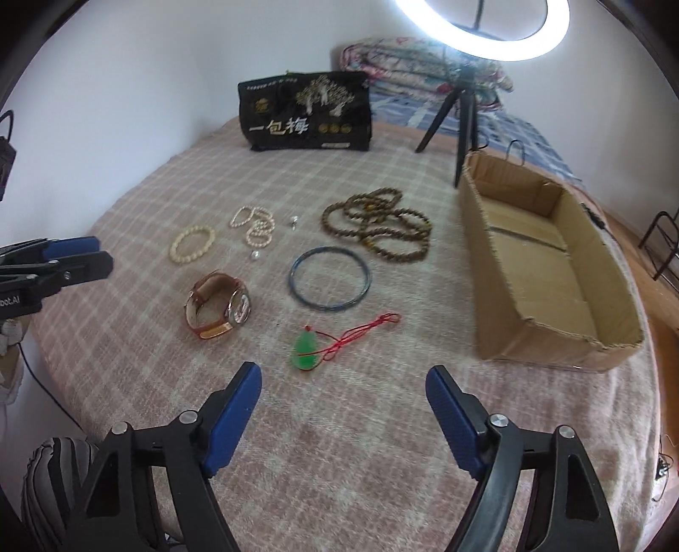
Let me know the depth of the spot at (346, 100). Give it in centimeters. Reply in plain English.
The depth of the spot at (346, 100) is 33.7cm.

which one closer to camera, the spot at (220, 266) or the spot at (287, 85)? Reply in plain English.
For the spot at (220, 266) versus the spot at (287, 85), closer to the camera is the spot at (220, 266).

What's the as-the-crow-flies distance from the spot at (220, 266) to the spot at (162, 384) in centimeters? Reply in plain English.
The vector from the spot at (220, 266) to the spot at (162, 384) has a length of 12.7cm.

Estimate the camera's range to the spot at (162, 384). Give it in centimeters. Reply in plain English.
From the lens, the spot at (162, 384) is about 16.7cm away.

Guess how far the spot at (184, 139) is from the lens. Give it in centimeters. Reply in plain English.
Along the camera's viewing axis, the spot at (184, 139) is 46.2cm out.

Depth estimate for the spot at (468, 254), please. Give it in centimeters. Reply in plain English.
The camera is separated from the spot at (468, 254) by 24.1cm.

Give me the range from the camera to the spot at (358, 320). Give it in centimeters. Reply in plain English.
The z-distance from the camera to the spot at (358, 320) is 20.1cm.

